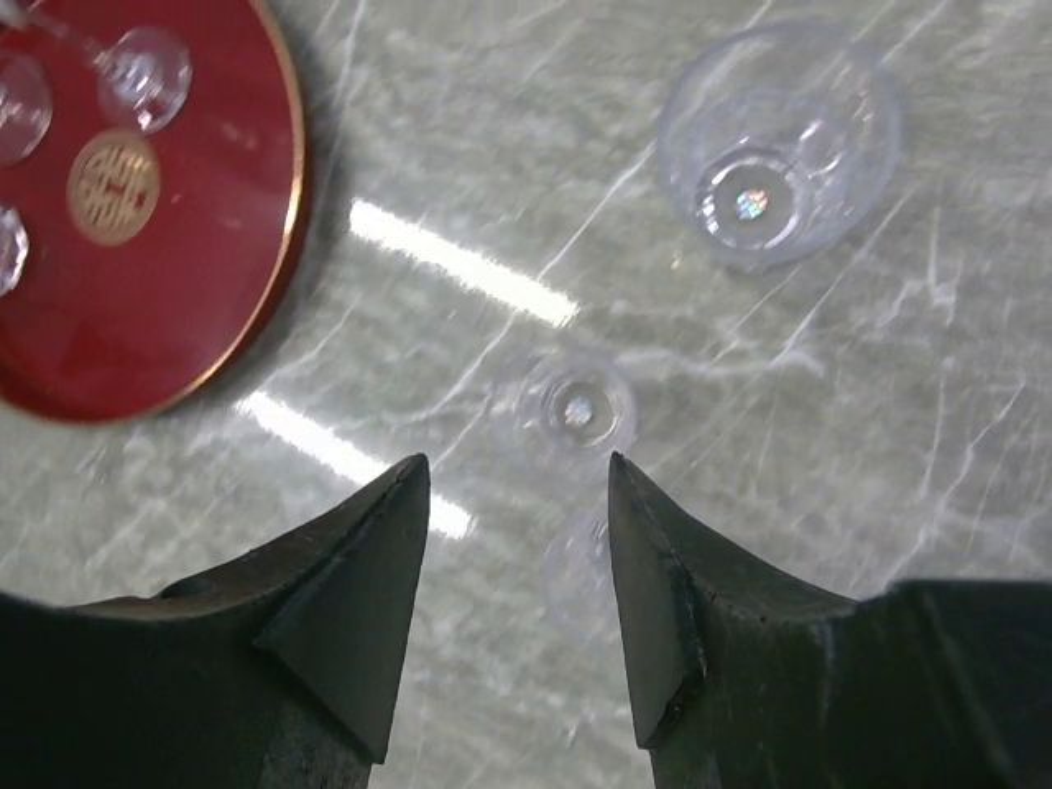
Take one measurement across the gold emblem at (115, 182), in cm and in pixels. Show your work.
Physical size ~ 7.2 cm
Edge pixels: (88, 236), (139, 135)
Size in pixels = sqrt((139 - 88)**2 + (236 - 135)**2) = 113 px
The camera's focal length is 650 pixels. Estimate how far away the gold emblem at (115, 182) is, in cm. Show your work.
Depth = focal length * physical size / size in pixels = 650 * 7.2 / 113 = 41.4 cm
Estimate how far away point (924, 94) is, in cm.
29.8
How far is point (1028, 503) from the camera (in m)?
0.29
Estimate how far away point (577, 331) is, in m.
0.34
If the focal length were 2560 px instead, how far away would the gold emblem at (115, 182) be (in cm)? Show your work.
Depth = focal length * physical size / size in pixels = 2560 * 7.2 / 113 = 163.1 cm
